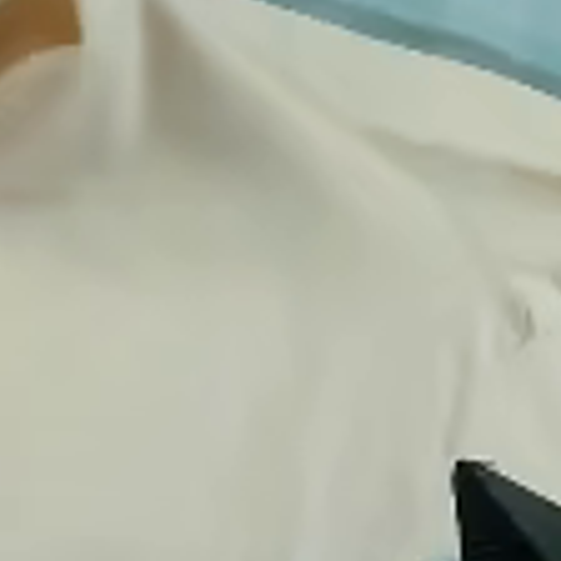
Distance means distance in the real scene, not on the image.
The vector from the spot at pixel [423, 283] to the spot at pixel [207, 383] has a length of 8.7 centimeters.
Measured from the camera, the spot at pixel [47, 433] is 28.9 centimeters away.
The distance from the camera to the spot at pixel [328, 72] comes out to 33.7 centimeters.
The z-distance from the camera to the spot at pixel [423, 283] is 37.4 centimeters.
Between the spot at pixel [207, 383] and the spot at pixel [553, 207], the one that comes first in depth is the spot at pixel [207, 383].
